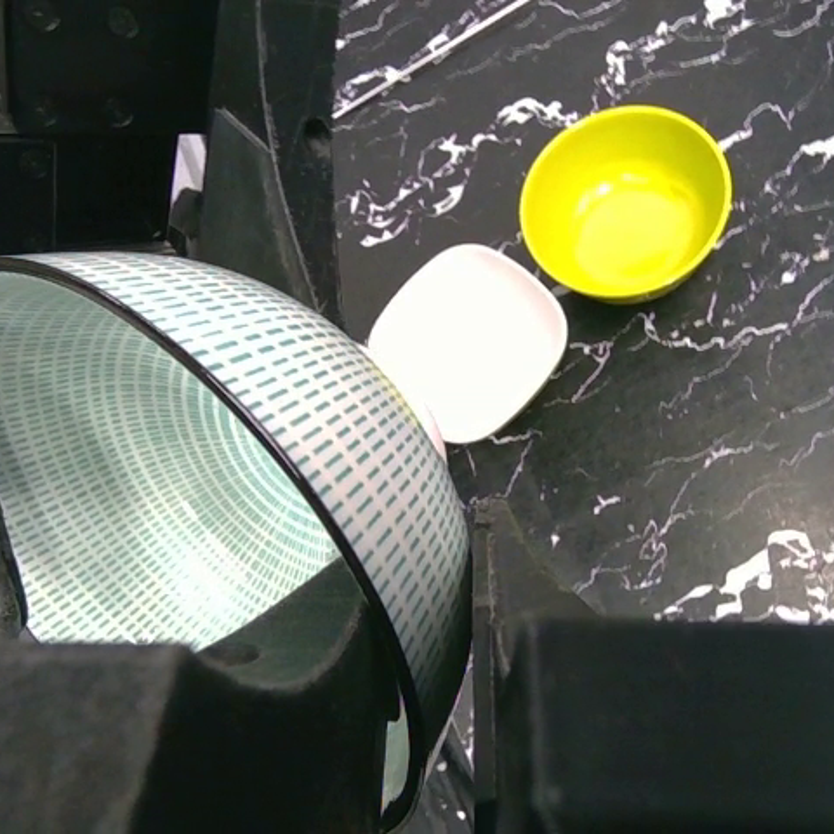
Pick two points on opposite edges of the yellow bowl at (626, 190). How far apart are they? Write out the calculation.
Physical size ≈ 10.8 cm
Edge pixels: (554, 137), (697, 264)
Apparent size = √((697 - 554)² + (264 - 137)²) = 191 px
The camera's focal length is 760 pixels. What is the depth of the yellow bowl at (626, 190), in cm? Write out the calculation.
Distance from the camera = focal length × physical size / apparent size = 760 × 10.8 / 191 = 43.0 cm
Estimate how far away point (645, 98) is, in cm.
47.4
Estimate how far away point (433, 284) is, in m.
0.43
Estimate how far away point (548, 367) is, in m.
0.40
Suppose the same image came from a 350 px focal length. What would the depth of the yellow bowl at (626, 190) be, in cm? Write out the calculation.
Distance from the camera = focal length × physical size / apparent size = 350 × 10.8 / 191 = 19.8 cm
